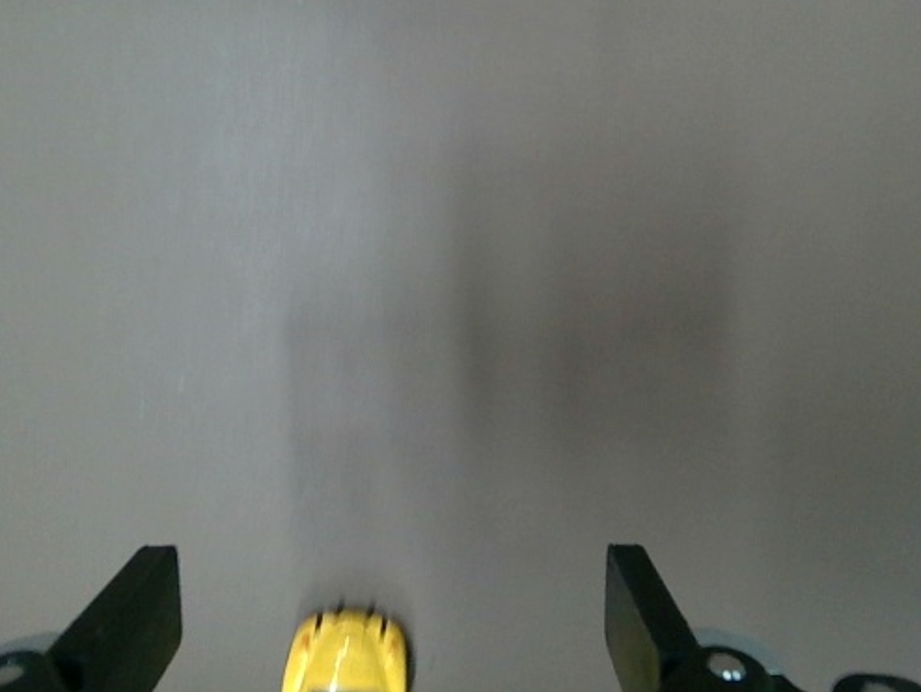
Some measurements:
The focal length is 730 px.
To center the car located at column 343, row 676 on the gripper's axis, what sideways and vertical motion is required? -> Shift 2.3 centimetres to the left and 7.9 centimetres down.
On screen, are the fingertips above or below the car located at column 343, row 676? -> The fingertips appear above the car located at column 343, row 676 in the image.
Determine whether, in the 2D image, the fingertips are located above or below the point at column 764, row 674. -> In the 2D image, the fingertips are above the point at column 764, row 674.
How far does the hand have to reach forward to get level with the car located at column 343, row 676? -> Approx. 7.6 centimetres.
